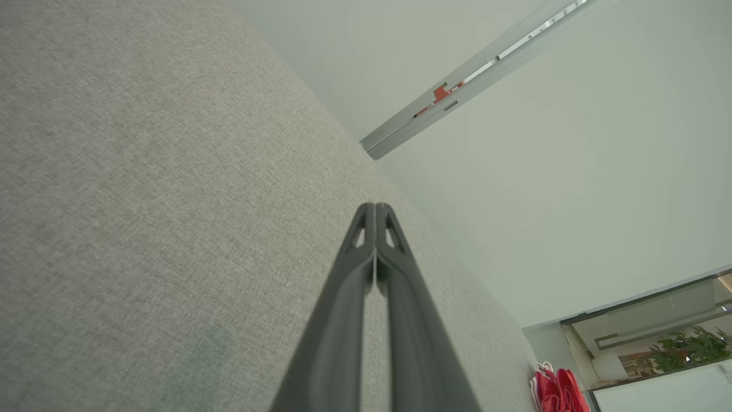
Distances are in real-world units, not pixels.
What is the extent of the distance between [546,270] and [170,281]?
1.07 meters

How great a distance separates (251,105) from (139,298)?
7.53 inches

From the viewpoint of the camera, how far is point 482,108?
2.182 feet

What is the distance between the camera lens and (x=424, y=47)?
611 millimetres

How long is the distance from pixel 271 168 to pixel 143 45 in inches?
5.18

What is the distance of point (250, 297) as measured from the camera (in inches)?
6.82

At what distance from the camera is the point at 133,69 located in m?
0.19

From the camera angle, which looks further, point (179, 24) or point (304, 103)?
point (304, 103)

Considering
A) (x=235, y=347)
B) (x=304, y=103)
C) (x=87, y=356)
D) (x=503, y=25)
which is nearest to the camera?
(x=87, y=356)

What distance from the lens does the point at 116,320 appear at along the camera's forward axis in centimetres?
12.2

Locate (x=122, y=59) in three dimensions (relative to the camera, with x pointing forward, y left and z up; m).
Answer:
(0.185, 0.168, 0.093)

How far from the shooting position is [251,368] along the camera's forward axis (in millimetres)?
156

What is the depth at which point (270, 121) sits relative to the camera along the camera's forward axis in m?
0.28

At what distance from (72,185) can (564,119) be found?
82.8cm

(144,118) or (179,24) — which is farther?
(179,24)

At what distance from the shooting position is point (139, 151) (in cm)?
16.4

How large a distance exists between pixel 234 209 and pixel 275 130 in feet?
0.36

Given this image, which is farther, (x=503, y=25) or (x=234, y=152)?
(x=503, y=25)

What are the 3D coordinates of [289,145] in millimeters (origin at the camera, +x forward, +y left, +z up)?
(279, 76, 49)

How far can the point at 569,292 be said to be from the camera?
966 millimetres

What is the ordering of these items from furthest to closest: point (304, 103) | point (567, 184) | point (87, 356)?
point (567, 184) → point (304, 103) → point (87, 356)

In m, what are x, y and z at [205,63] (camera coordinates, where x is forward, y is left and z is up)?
(0.246, 0.144, 0.117)

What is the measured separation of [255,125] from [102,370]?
0.656 feet
